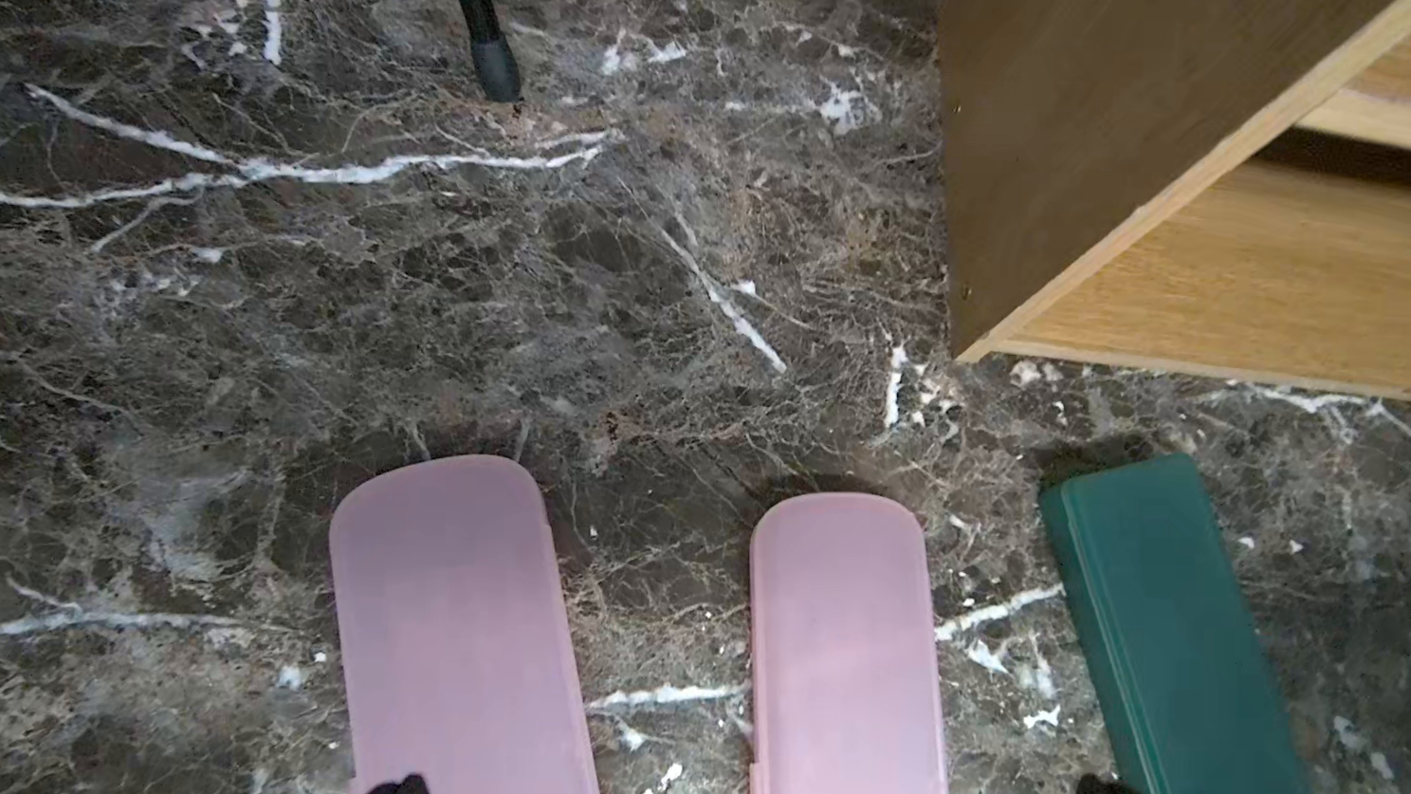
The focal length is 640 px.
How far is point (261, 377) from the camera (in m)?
0.253
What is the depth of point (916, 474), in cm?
29.5
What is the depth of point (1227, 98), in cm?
16.7
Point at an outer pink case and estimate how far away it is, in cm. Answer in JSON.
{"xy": [852, 790], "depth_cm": 23.9}
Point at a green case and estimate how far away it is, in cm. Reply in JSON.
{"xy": [1193, 708], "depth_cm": 26.2}
